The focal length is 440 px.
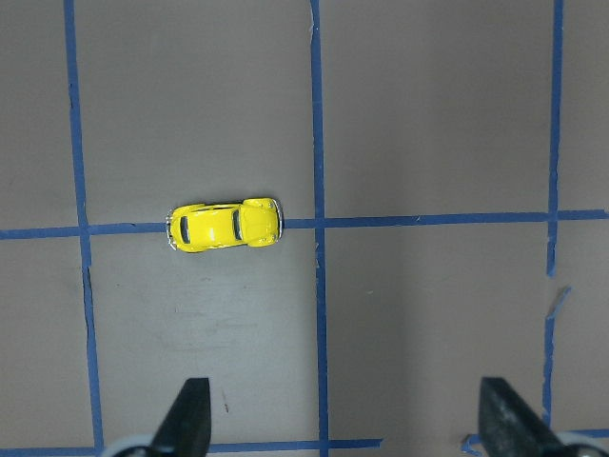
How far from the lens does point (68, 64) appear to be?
438 mm

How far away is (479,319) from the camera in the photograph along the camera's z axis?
467 millimetres

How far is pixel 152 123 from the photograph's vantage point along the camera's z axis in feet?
1.462

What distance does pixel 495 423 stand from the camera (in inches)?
5.21

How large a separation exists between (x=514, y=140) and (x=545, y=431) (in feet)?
1.298

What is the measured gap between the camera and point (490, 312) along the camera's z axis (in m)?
0.466

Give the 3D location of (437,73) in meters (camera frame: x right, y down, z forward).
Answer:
(0.129, -0.155, 0.443)

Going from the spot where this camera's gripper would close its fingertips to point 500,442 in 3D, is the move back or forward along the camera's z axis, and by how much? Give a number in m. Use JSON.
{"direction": "back", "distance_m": 0.031}

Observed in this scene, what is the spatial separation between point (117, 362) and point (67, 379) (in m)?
0.058

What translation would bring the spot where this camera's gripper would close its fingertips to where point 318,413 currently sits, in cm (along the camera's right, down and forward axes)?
(-0.1, 14.2, 31.4)

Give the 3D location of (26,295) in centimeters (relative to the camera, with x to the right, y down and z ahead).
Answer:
(-29.6, 7.1, 45.9)

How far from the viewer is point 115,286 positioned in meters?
0.460

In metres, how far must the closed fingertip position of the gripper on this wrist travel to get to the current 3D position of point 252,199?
0.297

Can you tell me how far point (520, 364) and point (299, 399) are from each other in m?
0.241

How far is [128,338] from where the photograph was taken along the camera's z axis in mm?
465

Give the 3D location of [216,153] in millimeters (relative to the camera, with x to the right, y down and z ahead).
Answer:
(-94, -76, 450)

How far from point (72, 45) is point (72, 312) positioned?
0.895 ft

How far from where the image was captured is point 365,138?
17.67 inches

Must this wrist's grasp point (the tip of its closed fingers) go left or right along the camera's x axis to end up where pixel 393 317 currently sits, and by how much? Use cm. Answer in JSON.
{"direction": "right", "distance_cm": 7.8}

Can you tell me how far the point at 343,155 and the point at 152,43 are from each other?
221mm

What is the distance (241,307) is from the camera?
1.524 ft

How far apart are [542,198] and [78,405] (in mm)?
537
